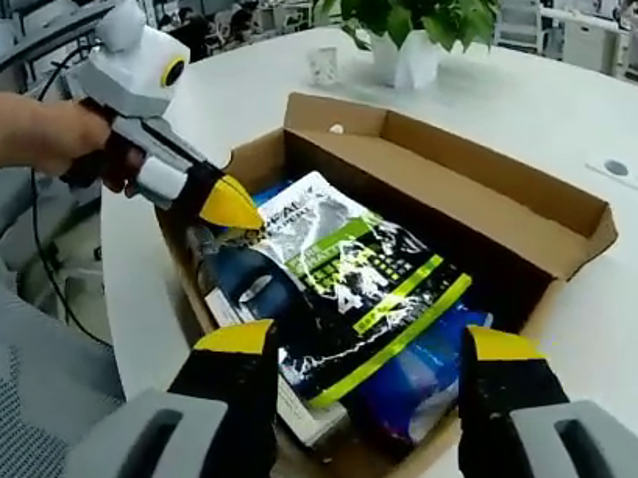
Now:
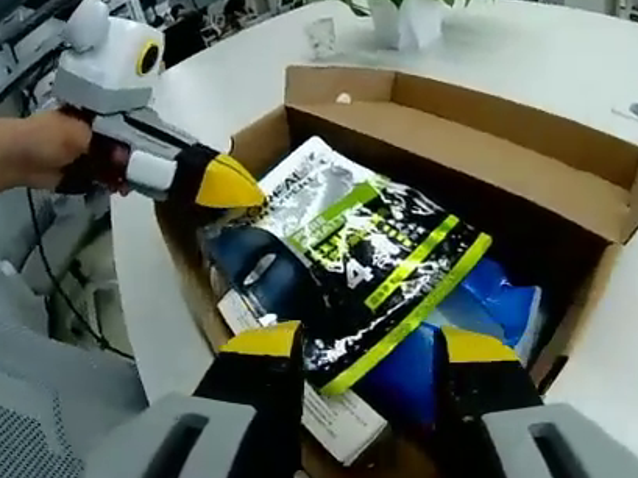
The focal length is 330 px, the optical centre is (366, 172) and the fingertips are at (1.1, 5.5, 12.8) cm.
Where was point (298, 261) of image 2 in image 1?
[292, 284]
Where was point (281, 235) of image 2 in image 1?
[277, 259]
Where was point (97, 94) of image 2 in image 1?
[122, 96]
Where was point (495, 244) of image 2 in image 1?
[474, 284]
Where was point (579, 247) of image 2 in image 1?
[530, 282]
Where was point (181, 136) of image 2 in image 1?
[192, 152]
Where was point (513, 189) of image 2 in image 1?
[482, 230]
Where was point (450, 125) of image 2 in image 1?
[434, 167]
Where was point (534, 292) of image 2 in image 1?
[485, 320]
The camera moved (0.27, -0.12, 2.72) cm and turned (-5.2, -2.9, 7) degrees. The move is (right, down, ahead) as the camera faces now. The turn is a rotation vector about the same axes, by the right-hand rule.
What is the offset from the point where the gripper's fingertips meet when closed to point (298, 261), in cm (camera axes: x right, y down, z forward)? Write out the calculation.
Match in image 1: (292, 284)
Lens distortion: too large to triangulate
Estimated depth ≈ 16.8 cm
Right of the camera ≈ -3.6 cm
Down from the camera ≈ 4.7 cm
From the fingertips = (right, down, depth) − fingertips = (-3.6, 4.7, 16.8) − (1.1, 5.5, 12.8) = (-4.7, -0.8, 4.0) cm
If I closed now, would that point be between the fingertips? no
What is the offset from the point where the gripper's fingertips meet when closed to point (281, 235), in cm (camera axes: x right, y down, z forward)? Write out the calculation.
Match in image 1: (277, 259)
Lens distortion: too large to triangulate
Estimated depth ≈ 19.3 cm
Right of the camera ≈ -5.1 cm
Down from the camera ≈ 3.8 cm
From the fingertips = (right, down, depth) − fingertips = (-5.1, 3.8, 19.3) − (1.1, 5.5, 12.8) = (-6.2, -1.7, 6.5) cm
If I closed now, would that point be between the fingertips? no
